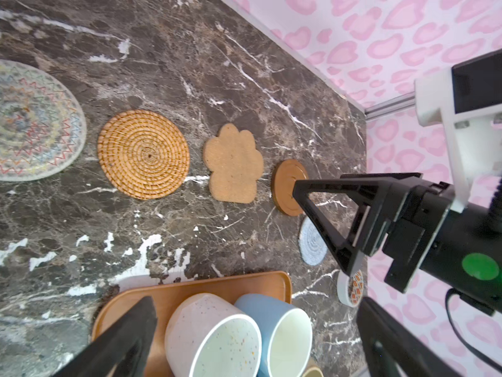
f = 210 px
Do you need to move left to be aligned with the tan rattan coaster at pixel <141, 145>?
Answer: Yes
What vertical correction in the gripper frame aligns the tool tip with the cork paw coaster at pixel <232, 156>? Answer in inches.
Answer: 1.0 in down
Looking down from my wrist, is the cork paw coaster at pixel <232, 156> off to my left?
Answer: Yes
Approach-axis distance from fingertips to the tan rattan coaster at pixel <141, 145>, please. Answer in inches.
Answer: 7.9 in
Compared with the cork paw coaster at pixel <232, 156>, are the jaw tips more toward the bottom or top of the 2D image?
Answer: Bottom
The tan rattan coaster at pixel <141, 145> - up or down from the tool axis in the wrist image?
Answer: Up
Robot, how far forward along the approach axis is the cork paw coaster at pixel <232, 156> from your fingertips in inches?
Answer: 10.7 in
